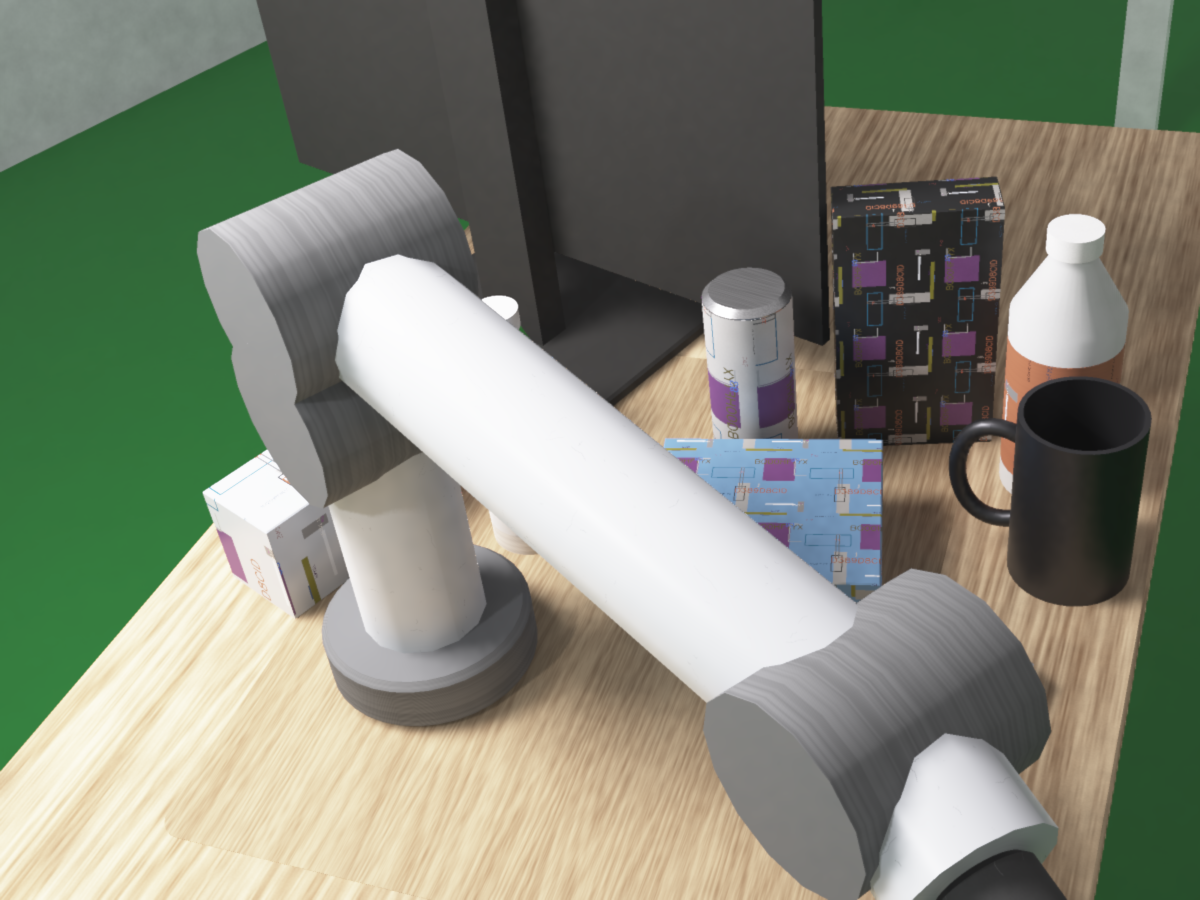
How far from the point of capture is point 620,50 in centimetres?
90.9

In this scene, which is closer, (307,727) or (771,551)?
(771,551)

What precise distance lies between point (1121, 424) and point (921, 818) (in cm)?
36.7

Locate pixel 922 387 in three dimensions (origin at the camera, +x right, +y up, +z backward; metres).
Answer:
(0.200, 0.039, -0.936)

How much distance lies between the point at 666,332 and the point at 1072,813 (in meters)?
0.470

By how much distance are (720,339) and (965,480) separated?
0.162 meters

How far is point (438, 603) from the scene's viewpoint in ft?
2.638

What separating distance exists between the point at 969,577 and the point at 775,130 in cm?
28.0

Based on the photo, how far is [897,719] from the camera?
545 millimetres

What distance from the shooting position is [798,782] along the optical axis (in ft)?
1.806

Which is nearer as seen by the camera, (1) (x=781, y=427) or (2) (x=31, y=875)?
(2) (x=31, y=875)

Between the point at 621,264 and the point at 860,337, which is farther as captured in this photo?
the point at 621,264

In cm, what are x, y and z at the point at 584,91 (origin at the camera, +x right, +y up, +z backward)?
(-1.0, 22.6, -94.9)

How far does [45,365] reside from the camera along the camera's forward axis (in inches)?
95.14

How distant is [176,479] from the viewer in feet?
7.024

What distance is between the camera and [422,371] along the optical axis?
649mm

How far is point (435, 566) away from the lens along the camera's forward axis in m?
0.789
